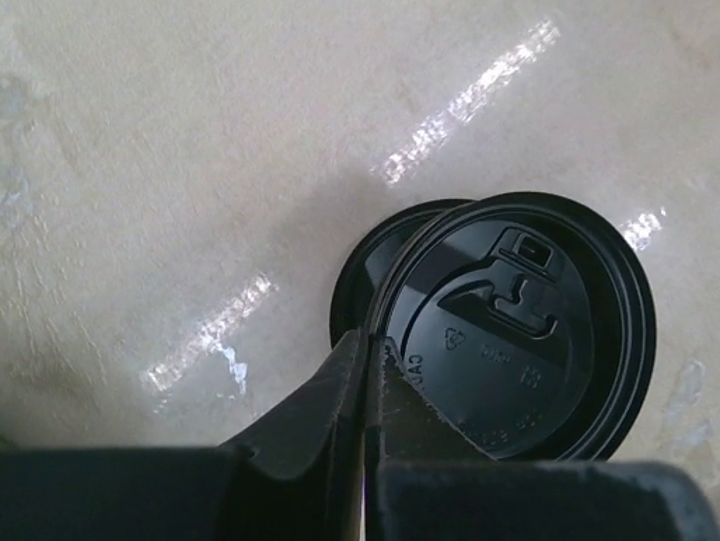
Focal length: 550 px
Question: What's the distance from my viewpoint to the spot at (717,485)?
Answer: 232 mm.

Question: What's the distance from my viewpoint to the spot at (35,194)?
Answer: 211 mm.

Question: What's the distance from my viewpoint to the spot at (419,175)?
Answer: 213 mm.

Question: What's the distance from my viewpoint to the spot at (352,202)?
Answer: 214 mm.

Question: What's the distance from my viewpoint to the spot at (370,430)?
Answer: 82 mm.

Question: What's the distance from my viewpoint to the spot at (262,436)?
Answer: 80 mm.

